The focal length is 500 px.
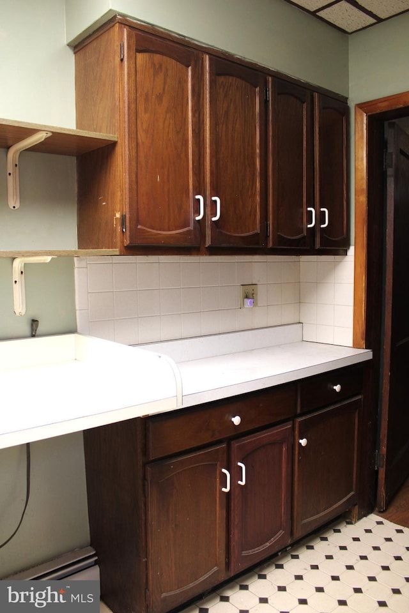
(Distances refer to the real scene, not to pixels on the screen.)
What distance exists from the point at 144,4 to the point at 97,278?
100cm

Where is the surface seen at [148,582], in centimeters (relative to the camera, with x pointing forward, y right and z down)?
(167, -19, 92)

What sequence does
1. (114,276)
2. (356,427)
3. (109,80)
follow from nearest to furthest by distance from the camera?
1. (109,80)
2. (114,276)
3. (356,427)

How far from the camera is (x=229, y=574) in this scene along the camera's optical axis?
6.22 ft

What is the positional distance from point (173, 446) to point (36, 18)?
1604 mm

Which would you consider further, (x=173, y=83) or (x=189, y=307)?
(x=189, y=307)

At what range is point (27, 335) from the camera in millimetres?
1868

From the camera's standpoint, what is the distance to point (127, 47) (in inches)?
65.6

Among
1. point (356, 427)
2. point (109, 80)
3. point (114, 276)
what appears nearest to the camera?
point (109, 80)

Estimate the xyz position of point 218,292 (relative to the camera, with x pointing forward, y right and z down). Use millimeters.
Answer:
(2439, 67, -71)

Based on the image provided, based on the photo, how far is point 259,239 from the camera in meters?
2.12

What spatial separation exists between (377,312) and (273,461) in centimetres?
102

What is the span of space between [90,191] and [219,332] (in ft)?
3.11

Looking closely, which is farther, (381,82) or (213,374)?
(381,82)

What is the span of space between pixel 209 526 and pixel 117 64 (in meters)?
1.65

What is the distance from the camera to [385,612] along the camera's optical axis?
1854mm

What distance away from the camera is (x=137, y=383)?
149 centimetres

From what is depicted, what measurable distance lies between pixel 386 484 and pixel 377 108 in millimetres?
1910

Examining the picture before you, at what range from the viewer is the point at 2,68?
5.70 feet

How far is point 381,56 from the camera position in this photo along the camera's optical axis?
2391 mm

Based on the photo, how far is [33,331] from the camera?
6.13 ft

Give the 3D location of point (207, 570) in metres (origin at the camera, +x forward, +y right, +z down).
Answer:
(1.82, 0.01, 0.97)

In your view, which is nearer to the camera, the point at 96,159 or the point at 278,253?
the point at 96,159
